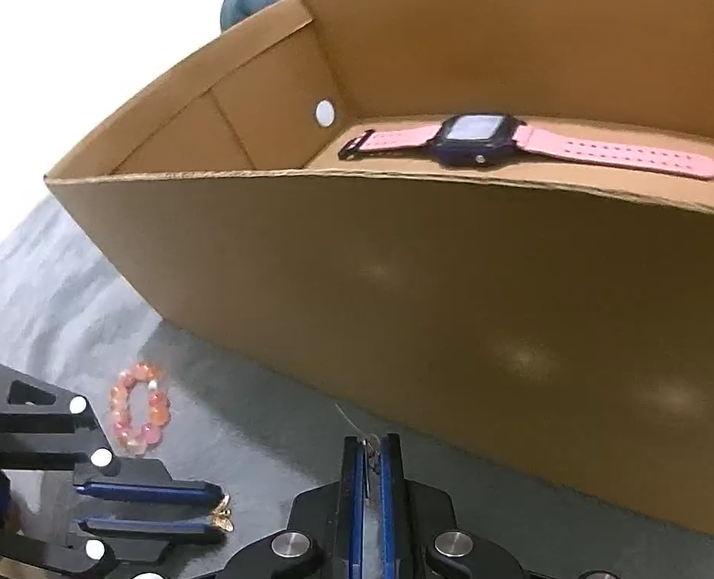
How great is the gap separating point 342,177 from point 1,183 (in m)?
1.44

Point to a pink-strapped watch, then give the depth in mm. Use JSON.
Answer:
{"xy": [519, 143], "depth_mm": 233}

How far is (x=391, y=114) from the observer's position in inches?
13.12

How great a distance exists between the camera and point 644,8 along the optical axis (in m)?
0.17

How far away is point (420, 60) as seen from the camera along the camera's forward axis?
283 millimetres

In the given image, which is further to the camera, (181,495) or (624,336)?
(181,495)

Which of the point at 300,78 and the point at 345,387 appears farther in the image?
the point at 300,78

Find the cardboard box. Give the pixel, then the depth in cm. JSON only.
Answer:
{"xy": [519, 326], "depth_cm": 7.0}

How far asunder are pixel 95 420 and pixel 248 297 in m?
0.10

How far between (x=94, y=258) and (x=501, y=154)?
34.2 cm

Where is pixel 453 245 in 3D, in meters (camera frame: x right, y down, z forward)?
(0.013, -0.006, 0.064)

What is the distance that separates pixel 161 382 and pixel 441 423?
0.513ft

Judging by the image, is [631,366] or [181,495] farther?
[181,495]

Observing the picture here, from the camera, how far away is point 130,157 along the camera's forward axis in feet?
0.73

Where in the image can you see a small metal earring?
(368, 444)

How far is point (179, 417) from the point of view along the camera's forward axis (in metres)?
0.20

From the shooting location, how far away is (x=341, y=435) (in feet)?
0.54

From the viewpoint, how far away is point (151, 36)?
45.03 inches

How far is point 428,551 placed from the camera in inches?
2.89

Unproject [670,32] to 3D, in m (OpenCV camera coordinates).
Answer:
(0.155, -0.137, 0.173)
